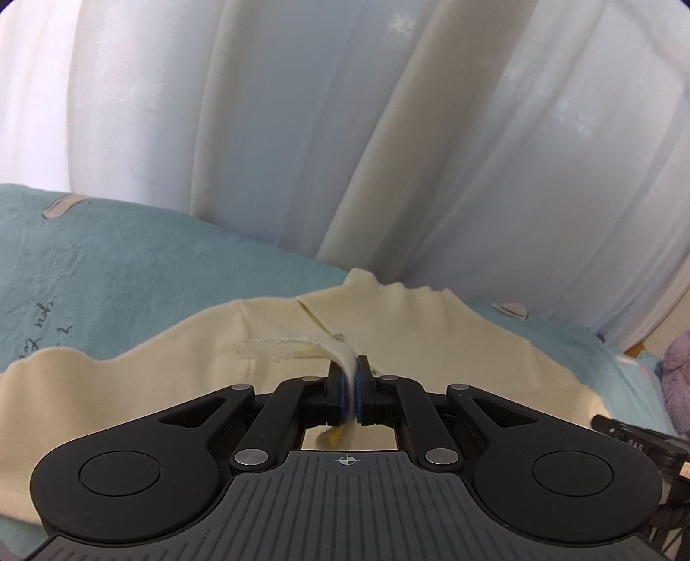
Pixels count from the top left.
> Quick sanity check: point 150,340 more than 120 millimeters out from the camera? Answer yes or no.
yes
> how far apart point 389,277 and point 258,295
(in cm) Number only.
21.8
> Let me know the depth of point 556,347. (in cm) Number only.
38.1
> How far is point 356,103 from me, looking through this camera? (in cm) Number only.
30.6
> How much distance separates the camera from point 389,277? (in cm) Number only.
45.1
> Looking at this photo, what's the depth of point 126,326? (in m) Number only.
0.211
